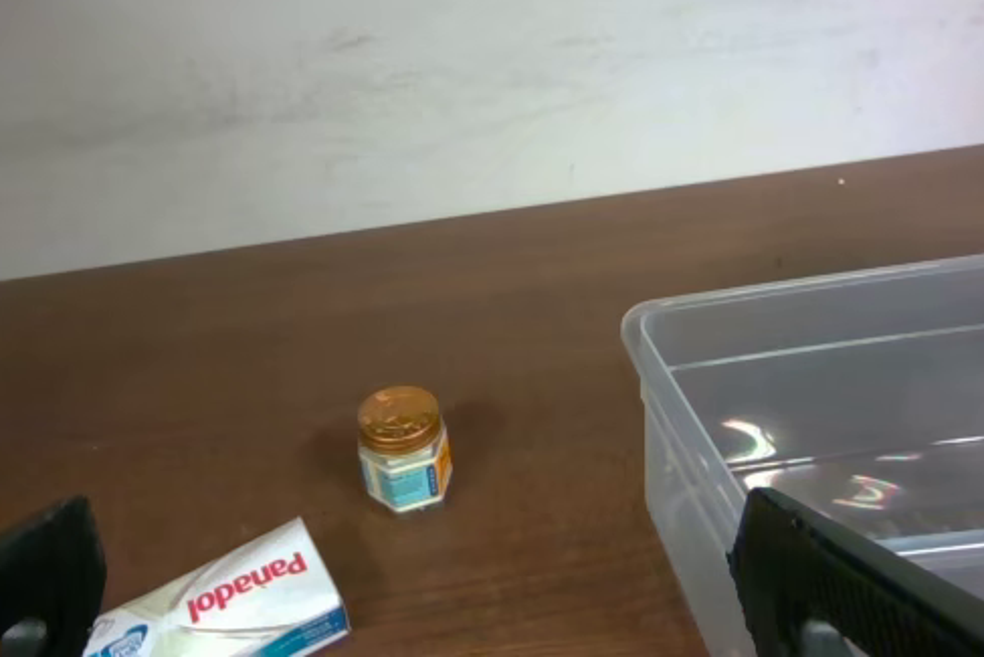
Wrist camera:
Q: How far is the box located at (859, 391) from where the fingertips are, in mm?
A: 285 mm.
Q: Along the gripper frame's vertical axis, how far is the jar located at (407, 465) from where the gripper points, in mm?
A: 135 mm down.
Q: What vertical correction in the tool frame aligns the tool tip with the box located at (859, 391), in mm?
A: 98 mm down.
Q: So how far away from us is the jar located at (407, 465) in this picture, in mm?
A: 308 mm.
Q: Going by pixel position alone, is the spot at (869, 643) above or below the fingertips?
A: Below.
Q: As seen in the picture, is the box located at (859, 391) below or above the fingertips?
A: Above.
